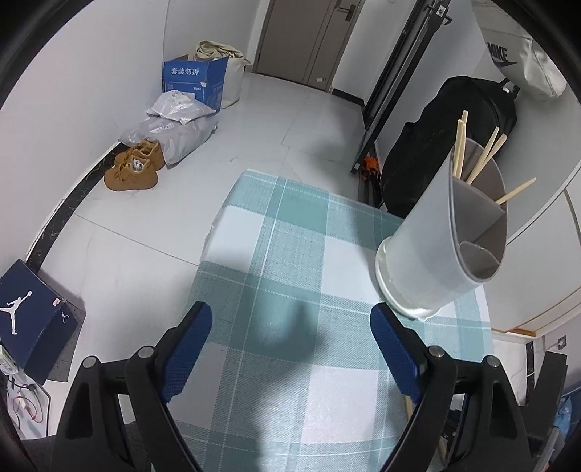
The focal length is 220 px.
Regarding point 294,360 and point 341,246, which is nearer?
point 294,360

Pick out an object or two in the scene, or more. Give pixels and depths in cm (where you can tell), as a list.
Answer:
- blue box [195, 79]: 81.9 cm
- black backpack [449, 133]: 34.3 cm
- shoebox [29, 323]

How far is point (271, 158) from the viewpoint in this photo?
1012 mm

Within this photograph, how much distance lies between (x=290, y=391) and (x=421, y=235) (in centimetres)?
17.7

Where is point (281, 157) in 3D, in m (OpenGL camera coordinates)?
(-0.040, 0.443, -1.036)

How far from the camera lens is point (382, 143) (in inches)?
45.23

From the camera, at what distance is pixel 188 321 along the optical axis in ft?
0.284

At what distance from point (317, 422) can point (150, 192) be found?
891mm

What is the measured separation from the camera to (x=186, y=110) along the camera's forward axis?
2.735 ft

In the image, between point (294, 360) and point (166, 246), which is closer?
point (294, 360)

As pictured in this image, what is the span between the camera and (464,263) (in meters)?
0.140

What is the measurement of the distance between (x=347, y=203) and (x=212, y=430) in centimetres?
30.8

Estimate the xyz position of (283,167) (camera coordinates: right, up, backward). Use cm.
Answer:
(-2.9, 37.4, -99.6)

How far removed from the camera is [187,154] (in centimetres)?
88.3

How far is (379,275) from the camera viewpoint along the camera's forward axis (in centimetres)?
23.5

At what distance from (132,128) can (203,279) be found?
1.052 meters

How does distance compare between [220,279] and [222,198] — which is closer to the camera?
[220,279]

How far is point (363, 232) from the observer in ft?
0.924
